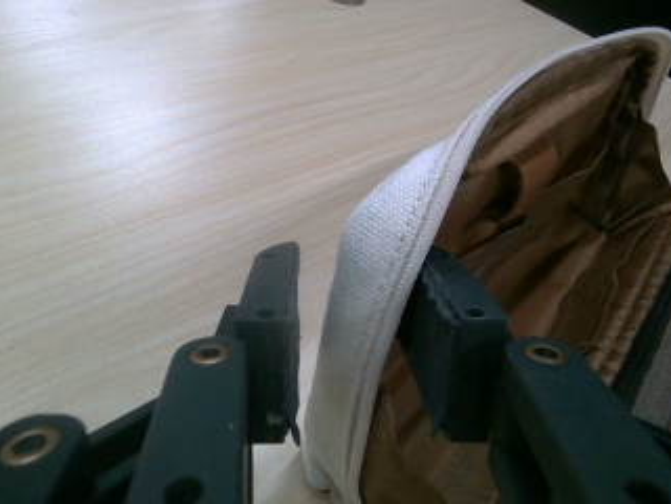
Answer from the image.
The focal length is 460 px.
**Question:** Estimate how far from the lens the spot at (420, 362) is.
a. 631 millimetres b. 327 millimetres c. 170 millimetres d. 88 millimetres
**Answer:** d. 88 millimetres

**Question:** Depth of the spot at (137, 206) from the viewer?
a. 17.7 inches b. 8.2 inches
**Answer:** b. 8.2 inches

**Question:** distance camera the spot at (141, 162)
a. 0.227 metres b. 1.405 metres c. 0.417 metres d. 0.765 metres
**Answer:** a. 0.227 metres

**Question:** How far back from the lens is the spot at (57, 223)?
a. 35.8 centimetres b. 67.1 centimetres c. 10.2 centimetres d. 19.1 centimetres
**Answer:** d. 19.1 centimetres

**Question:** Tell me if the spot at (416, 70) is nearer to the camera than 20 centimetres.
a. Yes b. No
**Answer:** b. No

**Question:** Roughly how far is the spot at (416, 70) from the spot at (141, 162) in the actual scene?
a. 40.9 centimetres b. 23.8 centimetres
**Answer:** b. 23.8 centimetres

